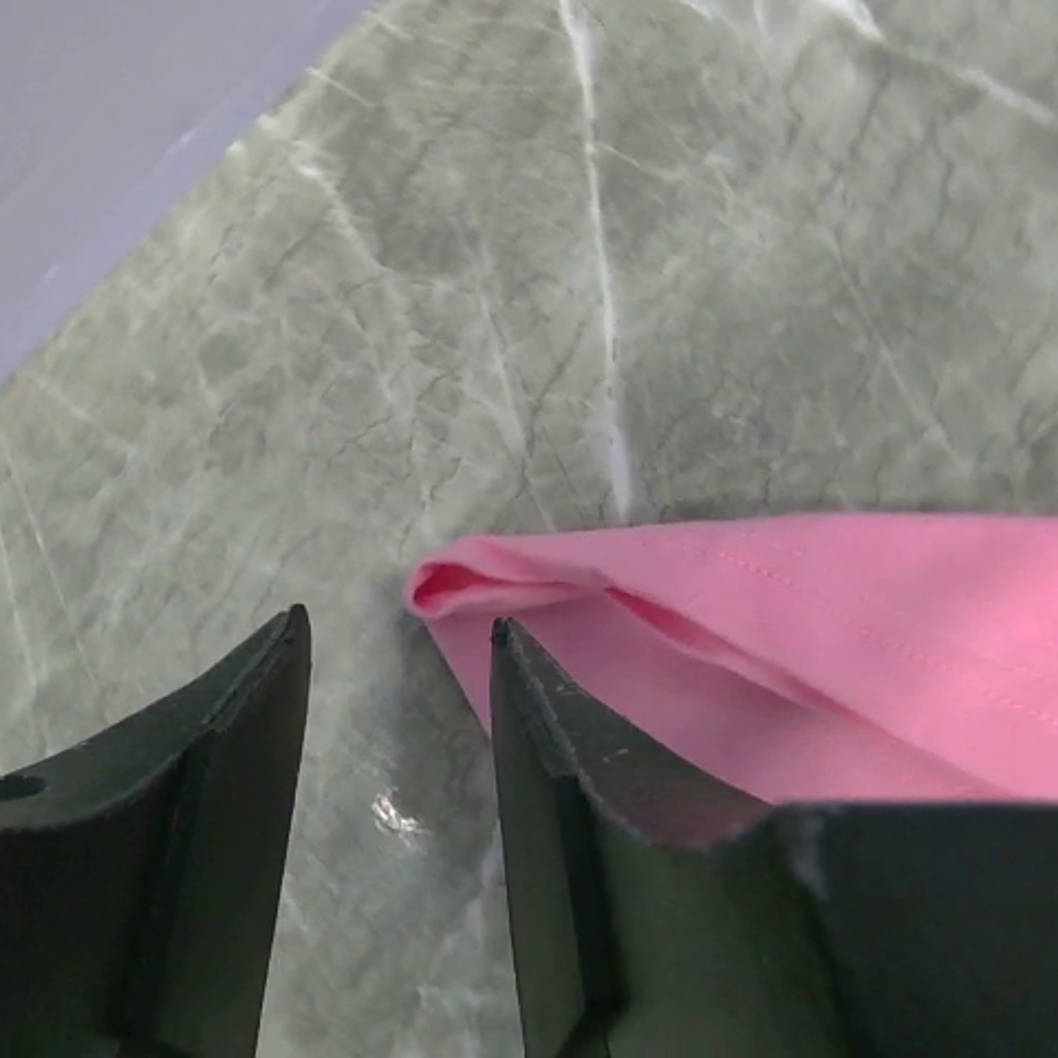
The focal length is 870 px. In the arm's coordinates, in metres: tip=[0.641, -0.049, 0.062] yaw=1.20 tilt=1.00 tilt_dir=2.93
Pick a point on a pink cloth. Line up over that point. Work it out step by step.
Pink cloth: pixel (816, 655)
Going straight down, the gripper lands at: (448, 634)
Gap right in the image ≈ 0.073 m
Gap up in the image ≈ -0.004 m
Image right, in the arm's axes = (cos(yaw), sin(yaw)) = (cos(1.20), sin(1.20)) = (0.362, 0.932)
Image up, in the arm's axes = (-sin(yaw), cos(yaw)) = (-0.932, 0.362)
Move = gap right · image right + gap up · image up = 0.073 · (0.362, 0.932) + (-0.004) · (-0.932, 0.362) = (0.030, 0.067) m
New position = tip + move = (0.641, -0.049) + (0.030, 0.067) = (0.671, 0.018) m
Distance to move = √(0.030² + 0.067²) = 0.073 m
Lined up before the move (within 0.02 m)? 0.073 ≥ 0.02, so no
